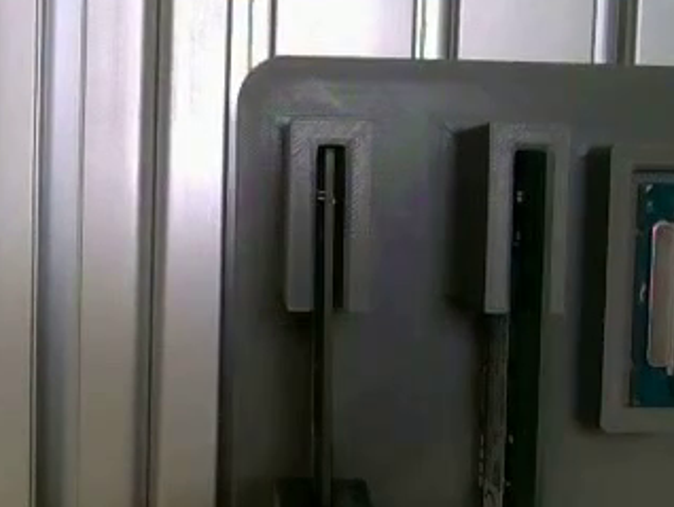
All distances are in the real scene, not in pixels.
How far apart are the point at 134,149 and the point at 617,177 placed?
0.10 metres

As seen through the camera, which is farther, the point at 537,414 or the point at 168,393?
the point at 168,393

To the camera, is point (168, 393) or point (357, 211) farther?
point (168, 393)

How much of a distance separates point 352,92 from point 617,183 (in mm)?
56

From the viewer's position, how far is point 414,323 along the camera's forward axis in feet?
0.58

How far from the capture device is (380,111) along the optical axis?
0.17 metres

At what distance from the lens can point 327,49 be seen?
17.9 cm

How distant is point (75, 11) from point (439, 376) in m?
0.11

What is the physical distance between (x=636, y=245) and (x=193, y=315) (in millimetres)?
92

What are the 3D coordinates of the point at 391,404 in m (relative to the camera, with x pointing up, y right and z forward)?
(-0.031, 0.011, 0.176)

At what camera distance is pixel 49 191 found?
174mm

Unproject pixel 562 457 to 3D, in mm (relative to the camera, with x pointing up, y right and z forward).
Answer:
(-43, 48, 182)

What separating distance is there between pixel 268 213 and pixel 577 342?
0.07m

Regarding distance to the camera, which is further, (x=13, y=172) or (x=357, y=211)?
(x=13, y=172)

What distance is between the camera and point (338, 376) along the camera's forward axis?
0.572 ft

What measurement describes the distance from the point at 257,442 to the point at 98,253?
53mm

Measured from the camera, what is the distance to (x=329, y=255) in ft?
0.49

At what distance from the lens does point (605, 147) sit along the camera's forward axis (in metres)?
0.17

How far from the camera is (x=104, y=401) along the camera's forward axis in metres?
0.18

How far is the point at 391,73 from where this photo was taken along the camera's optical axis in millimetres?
174

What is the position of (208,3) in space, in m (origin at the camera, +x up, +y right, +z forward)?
(0.053, -0.027, 0.176)
